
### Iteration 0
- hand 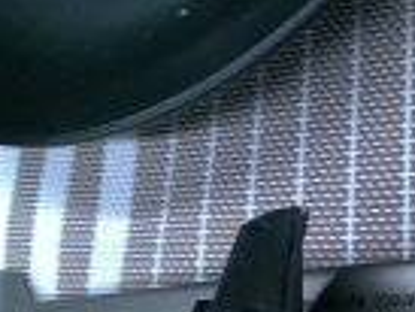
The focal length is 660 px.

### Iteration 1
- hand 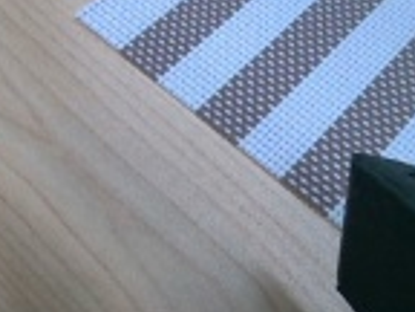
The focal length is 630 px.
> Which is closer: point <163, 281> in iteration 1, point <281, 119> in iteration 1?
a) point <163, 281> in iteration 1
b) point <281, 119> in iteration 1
a
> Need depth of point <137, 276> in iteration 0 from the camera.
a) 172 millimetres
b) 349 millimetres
a
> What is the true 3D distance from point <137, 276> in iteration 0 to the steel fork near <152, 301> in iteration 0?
14 millimetres.
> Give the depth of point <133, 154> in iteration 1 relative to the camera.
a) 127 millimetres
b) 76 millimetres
a
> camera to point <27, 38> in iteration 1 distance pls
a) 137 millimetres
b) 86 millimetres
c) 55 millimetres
a
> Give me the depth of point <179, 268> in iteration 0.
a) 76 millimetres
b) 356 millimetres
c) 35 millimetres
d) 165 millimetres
d
